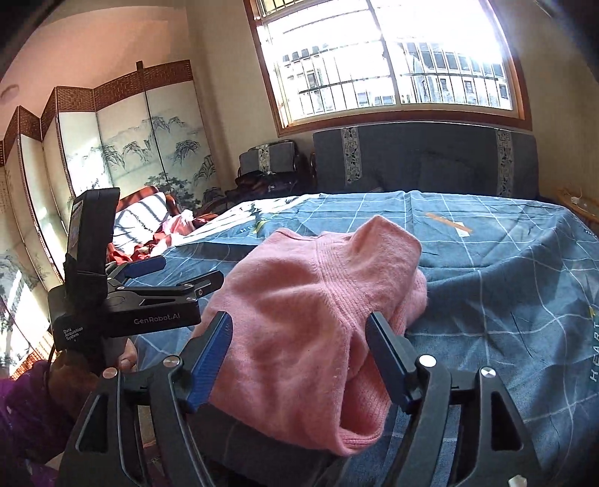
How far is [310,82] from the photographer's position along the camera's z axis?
161.0 centimetres

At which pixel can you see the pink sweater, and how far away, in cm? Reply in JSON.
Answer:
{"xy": [318, 300], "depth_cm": 17.7}

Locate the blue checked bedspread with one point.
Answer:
[505, 285]

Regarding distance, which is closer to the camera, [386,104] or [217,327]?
[217,327]

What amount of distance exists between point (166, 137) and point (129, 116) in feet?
1.47

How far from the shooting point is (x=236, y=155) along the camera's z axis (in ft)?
6.95

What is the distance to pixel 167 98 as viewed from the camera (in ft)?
4.96

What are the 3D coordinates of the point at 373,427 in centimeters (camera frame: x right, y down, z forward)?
(4.8, 10.9, 11.0)

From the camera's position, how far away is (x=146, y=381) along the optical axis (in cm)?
6.2

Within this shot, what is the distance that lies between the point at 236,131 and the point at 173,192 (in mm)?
835

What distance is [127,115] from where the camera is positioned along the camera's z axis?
4.364 feet

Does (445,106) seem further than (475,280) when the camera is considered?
Yes

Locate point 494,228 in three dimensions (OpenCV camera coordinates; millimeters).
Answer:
(431, -59, 367)

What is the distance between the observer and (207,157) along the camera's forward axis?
1995mm

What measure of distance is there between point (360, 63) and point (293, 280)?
6.478ft

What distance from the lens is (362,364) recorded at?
5.49 inches

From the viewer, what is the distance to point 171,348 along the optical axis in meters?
0.28

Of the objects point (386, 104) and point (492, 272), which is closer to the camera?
point (492, 272)

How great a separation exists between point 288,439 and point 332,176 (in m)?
1.60
